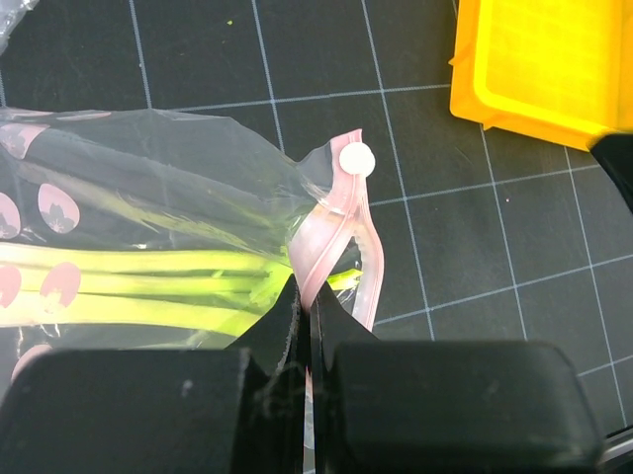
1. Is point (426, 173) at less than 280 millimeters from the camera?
Nope.
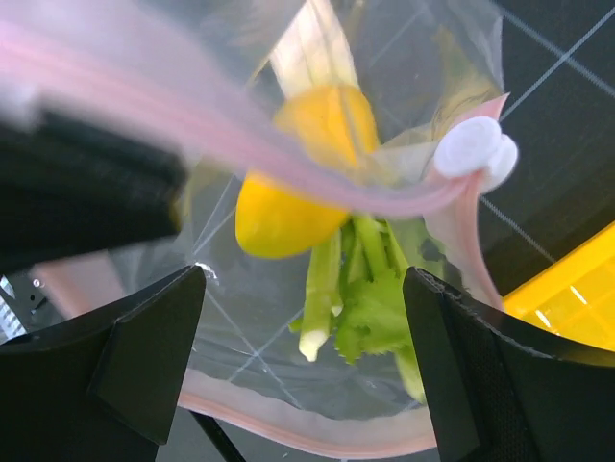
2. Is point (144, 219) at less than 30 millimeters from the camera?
Nope.
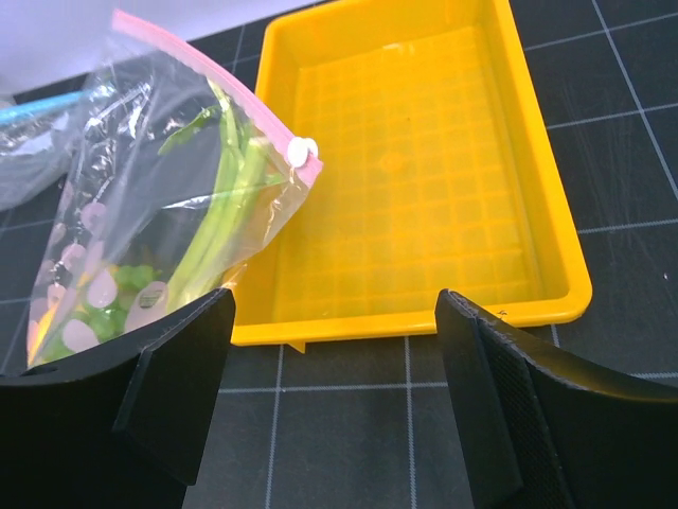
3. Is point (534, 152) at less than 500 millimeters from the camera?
Yep.
